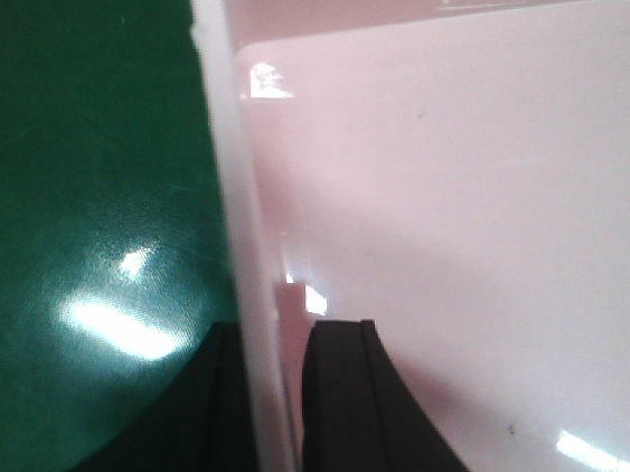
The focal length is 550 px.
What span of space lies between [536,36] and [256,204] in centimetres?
11.4

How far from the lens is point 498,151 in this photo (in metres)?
0.194

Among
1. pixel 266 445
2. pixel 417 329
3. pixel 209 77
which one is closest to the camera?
pixel 266 445

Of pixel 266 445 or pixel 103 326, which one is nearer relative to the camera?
pixel 266 445

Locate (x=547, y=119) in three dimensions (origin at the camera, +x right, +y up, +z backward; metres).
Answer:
(0.080, 0.041, -0.195)

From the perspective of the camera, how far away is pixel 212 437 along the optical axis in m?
0.074

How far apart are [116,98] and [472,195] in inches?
5.69

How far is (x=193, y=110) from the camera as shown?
0.724 feet

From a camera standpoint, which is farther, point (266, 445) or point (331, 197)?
point (331, 197)

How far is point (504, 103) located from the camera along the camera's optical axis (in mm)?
195

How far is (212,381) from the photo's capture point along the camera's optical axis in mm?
85

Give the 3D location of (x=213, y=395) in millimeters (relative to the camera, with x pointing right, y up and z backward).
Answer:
(-15, -24, -82)

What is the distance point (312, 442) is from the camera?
0.075 m

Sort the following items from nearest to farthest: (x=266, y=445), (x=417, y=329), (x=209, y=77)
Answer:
(x=266, y=445) < (x=417, y=329) < (x=209, y=77)

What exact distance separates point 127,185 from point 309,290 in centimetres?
8.8

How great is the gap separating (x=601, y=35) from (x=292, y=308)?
0.478 feet

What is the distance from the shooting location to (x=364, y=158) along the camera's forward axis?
193 millimetres

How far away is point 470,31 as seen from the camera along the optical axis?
7.65 inches

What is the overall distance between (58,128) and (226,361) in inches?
6.70

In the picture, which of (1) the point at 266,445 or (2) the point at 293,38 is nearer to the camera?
(1) the point at 266,445

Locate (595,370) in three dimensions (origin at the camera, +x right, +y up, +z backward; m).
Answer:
(0.093, -0.045, -0.191)

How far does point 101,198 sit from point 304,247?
0.088 metres

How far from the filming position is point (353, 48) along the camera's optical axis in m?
0.192
